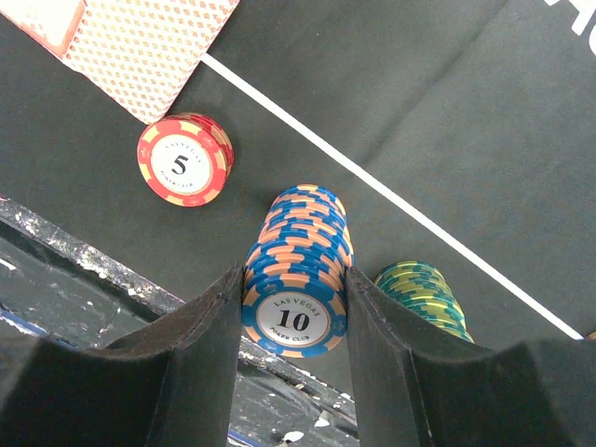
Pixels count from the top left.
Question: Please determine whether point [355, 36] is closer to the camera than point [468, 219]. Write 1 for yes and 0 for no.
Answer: 1

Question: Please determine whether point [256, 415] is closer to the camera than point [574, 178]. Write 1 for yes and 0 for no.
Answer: 0

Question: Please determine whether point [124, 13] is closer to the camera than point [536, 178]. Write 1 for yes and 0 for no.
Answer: 1

